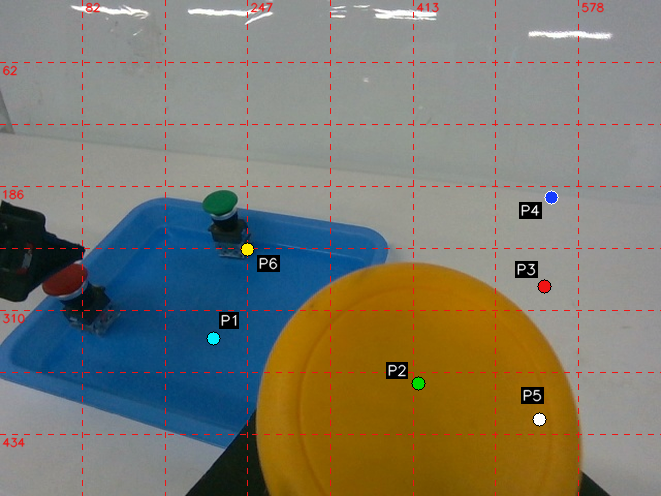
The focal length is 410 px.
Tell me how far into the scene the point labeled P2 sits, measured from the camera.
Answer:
2.6 inches
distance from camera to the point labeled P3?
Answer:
17.1 inches
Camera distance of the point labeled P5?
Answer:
2.4 inches
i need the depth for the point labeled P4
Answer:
21.2 inches
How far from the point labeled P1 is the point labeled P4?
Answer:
17.8 inches
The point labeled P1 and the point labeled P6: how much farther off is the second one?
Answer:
3.0 inches
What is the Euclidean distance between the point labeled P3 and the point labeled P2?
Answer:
16.7 inches
